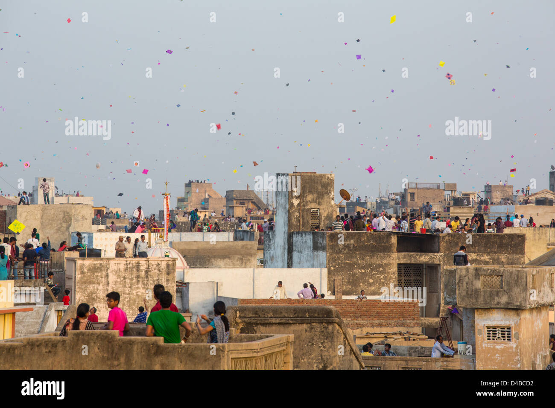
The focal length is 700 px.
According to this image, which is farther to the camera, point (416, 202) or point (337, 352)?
point (416, 202)

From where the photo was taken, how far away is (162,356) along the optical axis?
8.45 meters

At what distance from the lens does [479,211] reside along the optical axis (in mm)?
54250

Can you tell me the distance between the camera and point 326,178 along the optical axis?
3538 centimetres

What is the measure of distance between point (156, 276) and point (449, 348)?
9.62 meters

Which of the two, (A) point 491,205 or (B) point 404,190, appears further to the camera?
(B) point 404,190

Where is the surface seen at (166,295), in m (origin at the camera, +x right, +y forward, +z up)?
(-1.34, 8.40, -1.10)

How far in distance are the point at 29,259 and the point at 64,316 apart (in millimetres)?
8350

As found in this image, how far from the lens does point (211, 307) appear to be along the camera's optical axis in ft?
84.4

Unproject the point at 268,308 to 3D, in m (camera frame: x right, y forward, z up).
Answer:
(-0.16, 12.01, -1.81)

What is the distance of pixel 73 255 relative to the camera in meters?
26.8

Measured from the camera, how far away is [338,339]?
12258 mm

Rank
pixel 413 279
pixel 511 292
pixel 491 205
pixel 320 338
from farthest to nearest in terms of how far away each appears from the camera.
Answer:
pixel 491 205
pixel 413 279
pixel 511 292
pixel 320 338

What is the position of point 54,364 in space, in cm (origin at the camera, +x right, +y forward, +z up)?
(-281, 877, -202)

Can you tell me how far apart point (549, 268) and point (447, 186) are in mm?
53426

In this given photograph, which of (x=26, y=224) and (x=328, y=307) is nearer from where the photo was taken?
(x=328, y=307)

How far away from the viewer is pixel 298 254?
34.3 metres

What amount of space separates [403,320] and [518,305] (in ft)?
23.8

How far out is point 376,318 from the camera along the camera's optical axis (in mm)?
25500

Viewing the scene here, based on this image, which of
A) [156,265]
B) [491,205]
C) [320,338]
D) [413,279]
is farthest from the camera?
[491,205]

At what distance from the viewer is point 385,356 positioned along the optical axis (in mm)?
18047

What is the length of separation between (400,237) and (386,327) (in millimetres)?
9052

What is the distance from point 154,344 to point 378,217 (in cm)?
2580
